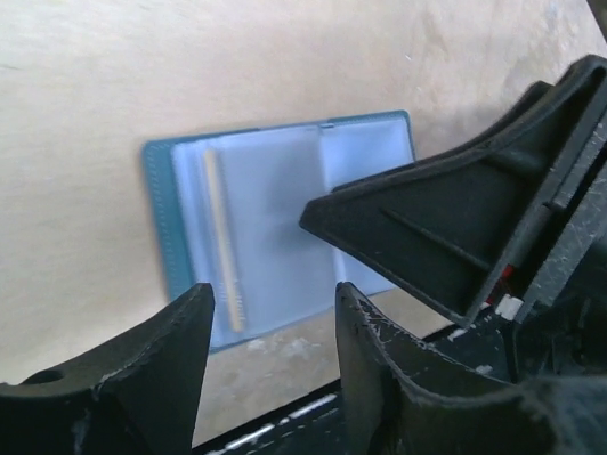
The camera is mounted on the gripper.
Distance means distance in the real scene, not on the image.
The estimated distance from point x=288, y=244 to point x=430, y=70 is 5.9 inches.
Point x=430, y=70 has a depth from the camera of 11.0 inches.
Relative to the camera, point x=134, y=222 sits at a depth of 7.7 inches.
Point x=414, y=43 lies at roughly 10.7 inches from the camera.
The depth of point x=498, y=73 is 12.3 inches.
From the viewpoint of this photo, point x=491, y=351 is 12.7 inches away.
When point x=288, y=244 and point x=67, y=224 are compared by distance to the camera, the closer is point x=67, y=224.
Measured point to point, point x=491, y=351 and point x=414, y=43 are 8.7 inches apart.
